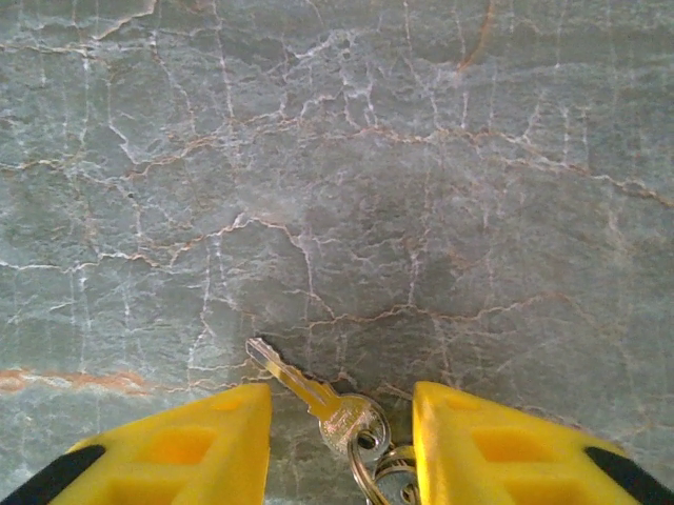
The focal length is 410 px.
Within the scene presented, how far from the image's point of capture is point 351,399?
9.4 centimetres

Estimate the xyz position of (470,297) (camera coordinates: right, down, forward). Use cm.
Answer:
(2.9, 1.1, 9.2)

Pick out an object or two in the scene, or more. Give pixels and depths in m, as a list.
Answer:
- key (303, 385): 0.095 m
- table (337, 158): 0.096 m

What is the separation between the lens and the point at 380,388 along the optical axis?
0.310ft

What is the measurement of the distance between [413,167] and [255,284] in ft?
0.15

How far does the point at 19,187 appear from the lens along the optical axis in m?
0.11

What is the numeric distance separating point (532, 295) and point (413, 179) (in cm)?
3.7

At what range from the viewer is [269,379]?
9.8cm

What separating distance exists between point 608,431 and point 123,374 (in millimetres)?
114

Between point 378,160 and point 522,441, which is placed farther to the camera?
point 378,160

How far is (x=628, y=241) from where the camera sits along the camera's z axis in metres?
0.09

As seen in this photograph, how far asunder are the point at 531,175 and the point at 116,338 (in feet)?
0.35

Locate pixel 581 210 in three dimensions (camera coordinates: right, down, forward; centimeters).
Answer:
(5.2, -0.8, 8.9)

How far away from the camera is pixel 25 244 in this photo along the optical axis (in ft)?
0.35

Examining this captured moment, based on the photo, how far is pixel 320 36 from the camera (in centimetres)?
9.6

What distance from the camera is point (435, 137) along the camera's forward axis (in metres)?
0.09

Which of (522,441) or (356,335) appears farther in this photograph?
(356,335)
